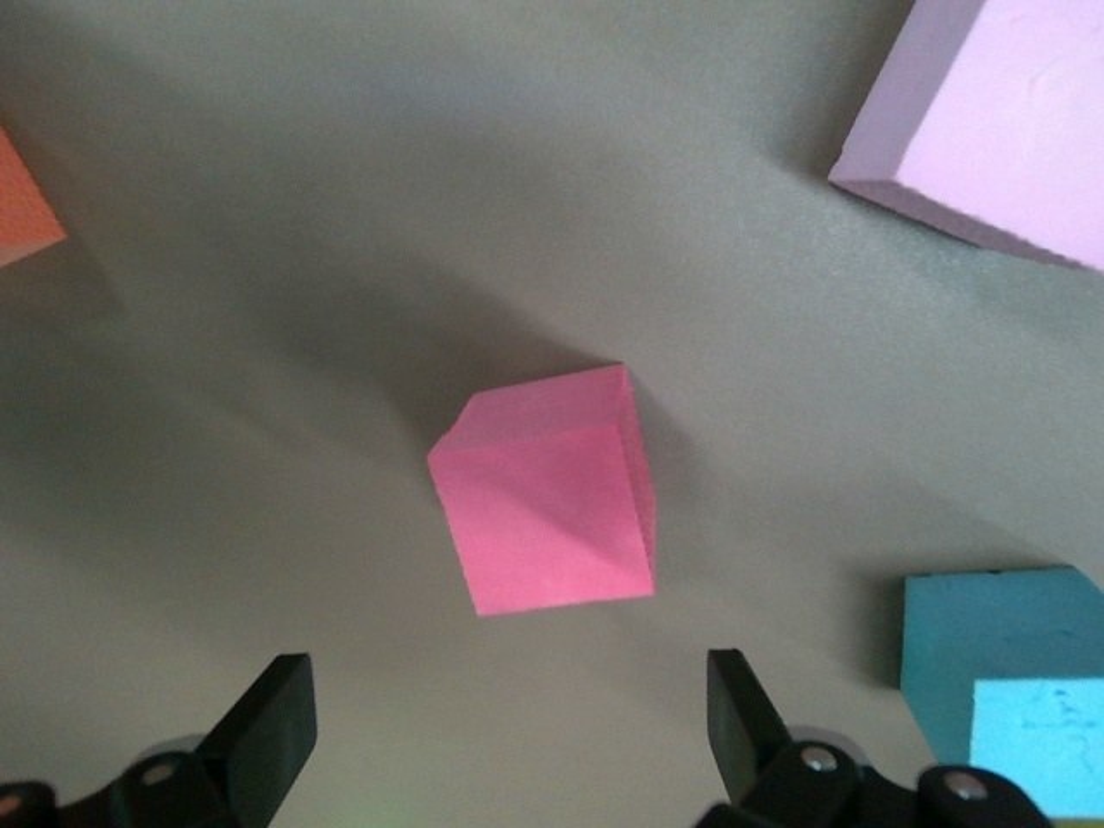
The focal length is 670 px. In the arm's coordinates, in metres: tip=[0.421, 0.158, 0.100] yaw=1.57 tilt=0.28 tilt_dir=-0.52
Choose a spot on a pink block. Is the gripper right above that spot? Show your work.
Pink block: at (542, 478)
Going straight down, the gripper lands at: (539, 560)
Error right in the picture ≈ 0.002 m
Error up in the picture ≈ 0.028 m
Picture right, in the arm's axes = (cos(yaw), sin(yaw)) = (cos(1.57), sin(1.57)) = (0.001, 1.000)
Picture up, in the arm's axes = (-sin(yaw), cos(yaw)) = (-1.000, 0.001)
Move = error right · picture right + error up · picture up = 0.002 · (0.001, 1.000) + 0.028 · (-1.000, 0.001) = (-0.028, 0.002) m
Target = tip + move = (0.421, 0.158) + (-0.028, 0.002) = (0.393, 0.160) m
Distance to move = √((-0.028)² + 0.002²) = 0.028 m
Lined up (within 0.02 m)? 0.028 ≥ 0.02, so no
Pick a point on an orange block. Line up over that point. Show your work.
Orange block: at (28, 223)
Going straight down, the gripper lands at: (539, 560)
Error right in the picture ≈ -0.192 m
Error up in the picture ≈ 0.097 m
Picture right, in the arm's axes = (cos(yaw), sin(yaw)) = (cos(1.57), sin(1.57)) = (0.001, 1.000)
Picture up, in the arm's axes = (-sin(yaw), cos(yaw)) = (-1.000, 0.001)
Move = error right · picture right + error up · picture up = -0.192 · (0.001, 1.000) + 0.097 · (-1.000, 0.001) = (-0.097, -0.192) m
Target = tip + move = (0.421, 0.158) + (-0.097, -0.192) = (0.324, -0.034) m
Distance to move = √((-0.097)² + (-0.192)²) = 0.215 m
Lined up before the move (within 0.02 m)? 0.215 ≥ 0.02, so no
